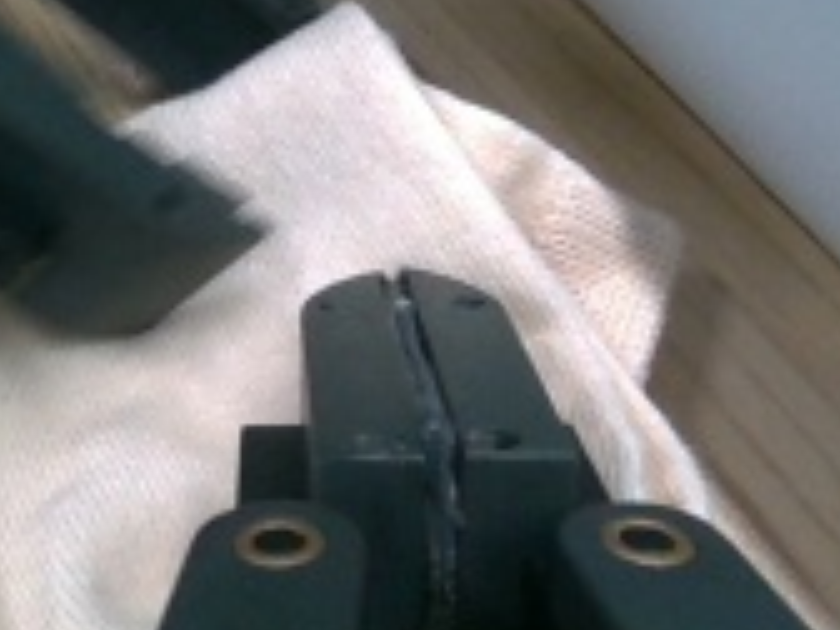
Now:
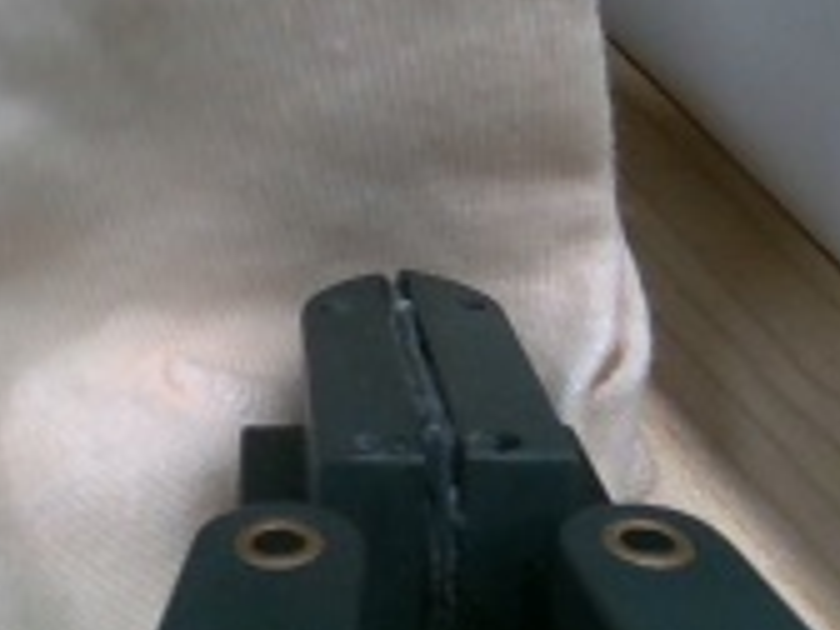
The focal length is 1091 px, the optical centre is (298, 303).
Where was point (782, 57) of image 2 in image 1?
out of view
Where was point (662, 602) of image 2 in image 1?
on the gripper
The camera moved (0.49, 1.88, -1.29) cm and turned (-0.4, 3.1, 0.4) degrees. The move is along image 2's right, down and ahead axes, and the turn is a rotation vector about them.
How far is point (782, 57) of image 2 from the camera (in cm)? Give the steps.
Match in image 1: out of view, so can't triangulate
Estimated depth: about 11.9 cm
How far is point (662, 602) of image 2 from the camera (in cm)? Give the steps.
Match in image 1: it moves with the camera, so can't triangulate
Estimated depth: about 5.5 cm
